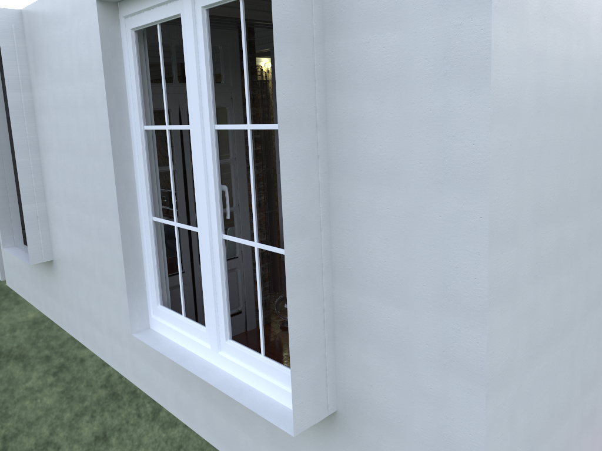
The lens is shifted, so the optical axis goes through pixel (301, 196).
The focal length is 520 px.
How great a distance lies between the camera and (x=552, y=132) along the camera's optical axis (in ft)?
6.39

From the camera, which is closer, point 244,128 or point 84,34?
point 244,128

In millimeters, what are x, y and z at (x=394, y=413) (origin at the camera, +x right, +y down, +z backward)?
(373, 870, -2082)

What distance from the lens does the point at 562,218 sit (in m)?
2.09

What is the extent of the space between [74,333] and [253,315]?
1677mm

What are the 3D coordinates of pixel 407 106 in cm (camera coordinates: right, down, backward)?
(37, -32, -182)

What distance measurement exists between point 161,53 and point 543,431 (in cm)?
256

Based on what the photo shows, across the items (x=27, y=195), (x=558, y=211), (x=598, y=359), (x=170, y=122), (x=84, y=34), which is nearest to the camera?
(x=558, y=211)

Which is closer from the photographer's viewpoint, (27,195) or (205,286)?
(205,286)

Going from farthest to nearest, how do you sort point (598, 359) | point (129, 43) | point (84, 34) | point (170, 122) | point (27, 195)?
point (27, 195) > point (170, 122) > point (84, 34) > point (129, 43) > point (598, 359)

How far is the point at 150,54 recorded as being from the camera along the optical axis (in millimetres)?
7507

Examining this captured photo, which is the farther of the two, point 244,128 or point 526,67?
point 244,128

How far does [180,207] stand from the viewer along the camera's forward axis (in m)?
4.25

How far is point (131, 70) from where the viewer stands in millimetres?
3024

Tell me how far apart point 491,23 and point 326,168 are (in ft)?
2.77

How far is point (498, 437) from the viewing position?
186 centimetres

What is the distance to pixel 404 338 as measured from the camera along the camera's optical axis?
1.99 meters

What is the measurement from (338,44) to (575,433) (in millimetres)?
2103

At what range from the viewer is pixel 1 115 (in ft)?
17.9

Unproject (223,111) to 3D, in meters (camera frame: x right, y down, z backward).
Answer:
(-0.66, -0.73, -4.46)

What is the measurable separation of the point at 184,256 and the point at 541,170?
3.09 meters

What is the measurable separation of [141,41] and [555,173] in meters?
2.38

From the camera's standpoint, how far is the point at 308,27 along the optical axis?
200 centimetres
